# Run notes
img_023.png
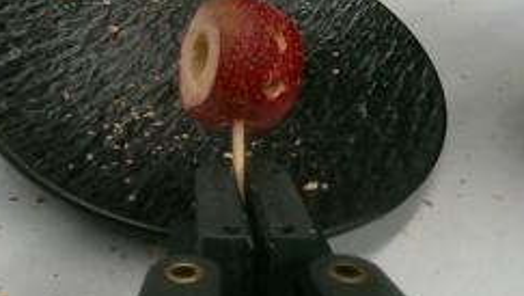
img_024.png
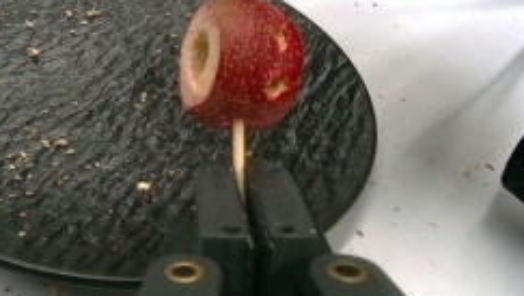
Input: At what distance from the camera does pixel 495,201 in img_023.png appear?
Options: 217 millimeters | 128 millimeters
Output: 217 millimeters
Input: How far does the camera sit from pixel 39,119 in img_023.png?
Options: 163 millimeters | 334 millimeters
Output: 163 millimeters
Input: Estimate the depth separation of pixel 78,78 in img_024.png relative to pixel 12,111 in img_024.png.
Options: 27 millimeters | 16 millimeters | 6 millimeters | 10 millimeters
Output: 27 millimeters
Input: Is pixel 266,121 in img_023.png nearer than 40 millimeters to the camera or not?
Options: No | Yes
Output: No
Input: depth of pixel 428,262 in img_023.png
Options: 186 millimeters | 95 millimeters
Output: 186 millimeters
